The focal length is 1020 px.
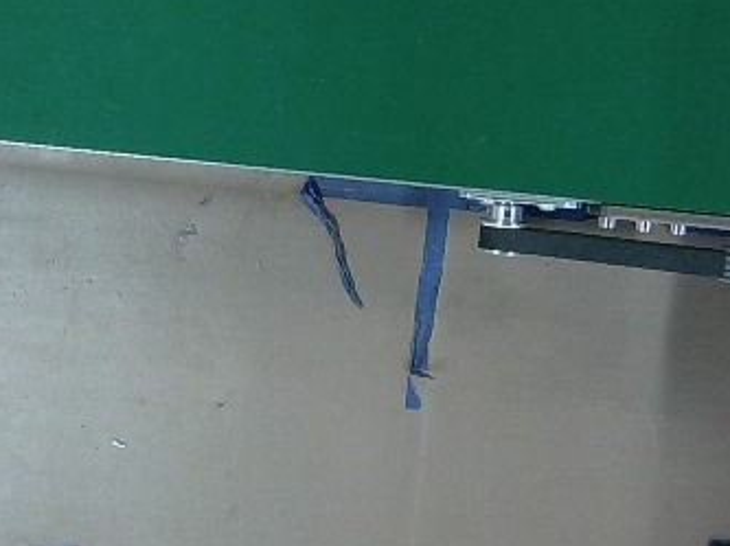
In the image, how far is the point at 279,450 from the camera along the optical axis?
1.611ft

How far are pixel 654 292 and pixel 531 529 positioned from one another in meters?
0.126

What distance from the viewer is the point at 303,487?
0.493 metres

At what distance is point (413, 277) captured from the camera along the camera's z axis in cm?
48.2

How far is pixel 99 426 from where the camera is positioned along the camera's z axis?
48.9 cm

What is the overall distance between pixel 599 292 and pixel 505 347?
0.051 m

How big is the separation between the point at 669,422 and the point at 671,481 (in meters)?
0.028

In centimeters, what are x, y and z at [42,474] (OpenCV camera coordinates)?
(-15.5, 9.7, 49.1)

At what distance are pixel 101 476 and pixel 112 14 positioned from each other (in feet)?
0.733

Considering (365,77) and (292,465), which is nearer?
(365,77)

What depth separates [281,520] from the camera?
495 mm

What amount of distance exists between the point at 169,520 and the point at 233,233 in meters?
0.142

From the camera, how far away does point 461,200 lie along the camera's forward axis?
0.476 meters

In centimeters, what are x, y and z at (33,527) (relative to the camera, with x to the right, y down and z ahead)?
(-16.0, 12.3, 49.4)

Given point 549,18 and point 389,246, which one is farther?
point 389,246

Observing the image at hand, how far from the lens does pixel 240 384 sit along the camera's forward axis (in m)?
0.487

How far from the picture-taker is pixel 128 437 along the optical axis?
49.0 centimetres

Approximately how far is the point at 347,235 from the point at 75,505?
0.605 ft

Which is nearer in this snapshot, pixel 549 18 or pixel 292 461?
pixel 549 18

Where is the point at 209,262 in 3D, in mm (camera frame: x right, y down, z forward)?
(-74, -5, 480)

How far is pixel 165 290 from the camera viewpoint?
0.481 meters
